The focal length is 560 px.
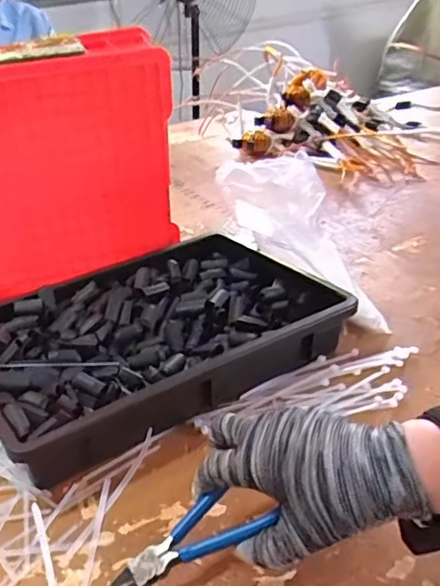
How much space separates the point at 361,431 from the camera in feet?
1.187

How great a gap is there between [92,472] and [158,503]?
0.217 feet

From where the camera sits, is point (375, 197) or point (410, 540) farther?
point (375, 197)

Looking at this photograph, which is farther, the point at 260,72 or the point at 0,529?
the point at 260,72

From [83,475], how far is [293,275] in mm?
326

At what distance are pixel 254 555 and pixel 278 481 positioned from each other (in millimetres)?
53

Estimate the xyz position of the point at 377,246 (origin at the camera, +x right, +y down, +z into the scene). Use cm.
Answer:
(21.9, -6.5, 83.2)

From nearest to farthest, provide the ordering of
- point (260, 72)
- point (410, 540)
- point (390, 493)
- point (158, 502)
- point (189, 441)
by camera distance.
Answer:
1. point (390, 493)
2. point (410, 540)
3. point (158, 502)
4. point (189, 441)
5. point (260, 72)

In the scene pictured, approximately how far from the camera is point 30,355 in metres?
0.531

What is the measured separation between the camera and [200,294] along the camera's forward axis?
0.648 m

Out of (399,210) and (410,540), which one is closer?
(410,540)

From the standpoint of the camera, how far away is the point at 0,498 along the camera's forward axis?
436mm

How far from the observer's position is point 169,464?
47.7cm

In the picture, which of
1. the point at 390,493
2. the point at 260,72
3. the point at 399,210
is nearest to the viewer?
the point at 390,493

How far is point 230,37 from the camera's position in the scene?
2641 mm

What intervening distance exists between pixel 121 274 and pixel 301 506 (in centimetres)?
40.6

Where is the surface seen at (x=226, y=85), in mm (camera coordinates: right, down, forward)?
(11, -536, 1493)

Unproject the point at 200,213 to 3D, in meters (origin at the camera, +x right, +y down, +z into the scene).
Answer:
(-0.038, -0.137, 0.977)

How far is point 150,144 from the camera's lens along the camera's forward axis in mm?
677

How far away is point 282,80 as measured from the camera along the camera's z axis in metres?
1.322

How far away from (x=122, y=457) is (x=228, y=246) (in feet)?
1.079

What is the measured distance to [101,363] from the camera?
53.8cm

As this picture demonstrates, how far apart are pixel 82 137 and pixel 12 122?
0.081 meters
